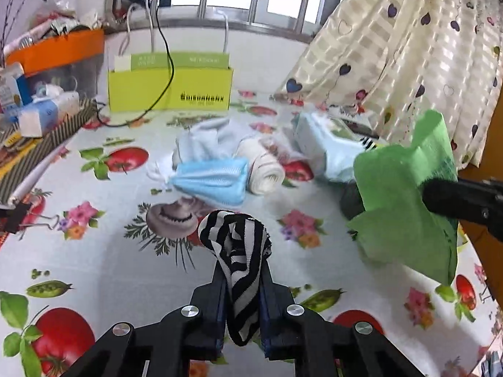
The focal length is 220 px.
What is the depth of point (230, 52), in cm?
52.2
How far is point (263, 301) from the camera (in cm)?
8.6
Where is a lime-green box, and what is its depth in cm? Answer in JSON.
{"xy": [195, 88], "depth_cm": 41.7}
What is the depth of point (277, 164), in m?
0.247
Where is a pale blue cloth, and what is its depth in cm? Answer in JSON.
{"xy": [219, 182], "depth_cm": 22.5}
